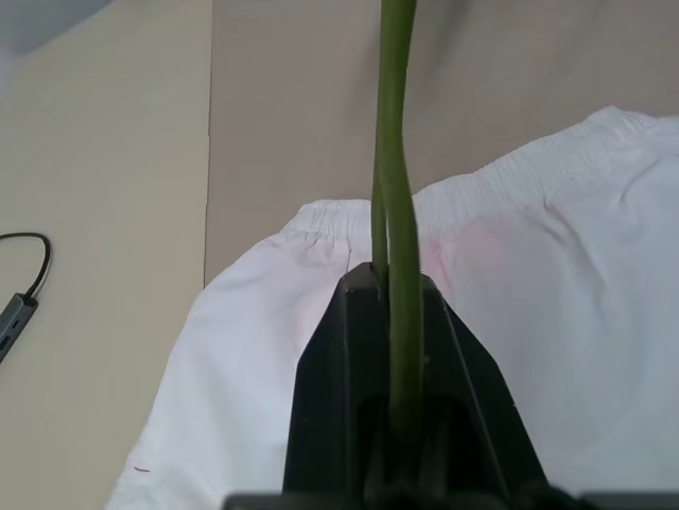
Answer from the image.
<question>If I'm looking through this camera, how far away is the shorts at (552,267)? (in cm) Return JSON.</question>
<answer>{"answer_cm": 21.2}</answer>
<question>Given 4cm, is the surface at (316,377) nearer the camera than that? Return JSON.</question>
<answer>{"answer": false}</answer>
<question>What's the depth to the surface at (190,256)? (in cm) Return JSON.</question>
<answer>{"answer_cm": 34.5}</answer>
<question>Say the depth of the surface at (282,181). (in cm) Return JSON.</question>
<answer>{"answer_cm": 33.1}</answer>
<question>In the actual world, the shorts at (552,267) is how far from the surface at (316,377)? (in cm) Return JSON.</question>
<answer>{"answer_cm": 18.7}</answer>
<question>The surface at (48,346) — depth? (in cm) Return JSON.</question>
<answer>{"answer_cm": 38.4}</answer>
